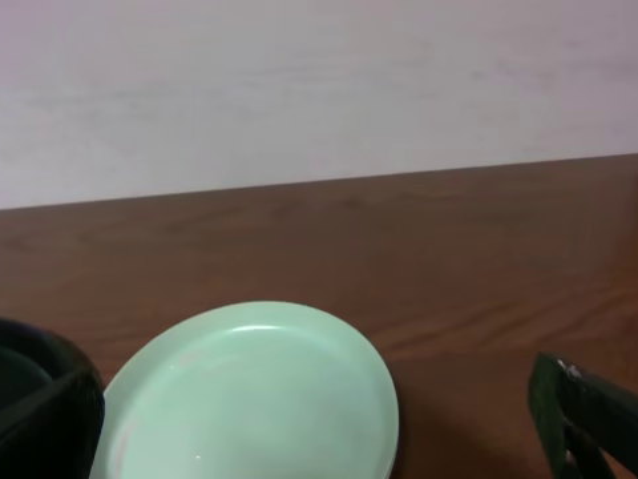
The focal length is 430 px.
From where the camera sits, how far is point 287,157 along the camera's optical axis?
1.871ft

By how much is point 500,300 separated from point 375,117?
0.284m

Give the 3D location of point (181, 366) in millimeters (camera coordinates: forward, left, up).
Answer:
(313, 101, -93)

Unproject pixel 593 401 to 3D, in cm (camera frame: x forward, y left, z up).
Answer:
(7.6, -4.7, -2.8)

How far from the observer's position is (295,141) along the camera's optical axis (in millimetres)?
559

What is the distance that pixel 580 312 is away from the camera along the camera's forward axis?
367 millimetres

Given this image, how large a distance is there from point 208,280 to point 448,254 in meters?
0.244

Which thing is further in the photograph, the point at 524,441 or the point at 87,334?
the point at 87,334

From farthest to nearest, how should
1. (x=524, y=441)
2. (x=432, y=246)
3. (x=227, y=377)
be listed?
(x=432, y=246) > (x=227, y=377) > (x=524, y=441)

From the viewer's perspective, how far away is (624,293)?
386 millimetres

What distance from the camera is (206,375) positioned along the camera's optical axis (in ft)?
1.017

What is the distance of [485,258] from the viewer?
43.9 centimetres

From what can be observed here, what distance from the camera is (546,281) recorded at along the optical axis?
1.326 ft

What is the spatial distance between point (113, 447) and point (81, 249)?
291mm

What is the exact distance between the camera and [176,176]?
0.568 meters

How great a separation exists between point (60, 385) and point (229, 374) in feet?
0.792

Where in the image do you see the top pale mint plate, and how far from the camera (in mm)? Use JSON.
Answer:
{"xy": [254, 398], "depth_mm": 295}

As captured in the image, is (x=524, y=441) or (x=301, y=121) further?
(x=301, y=121)
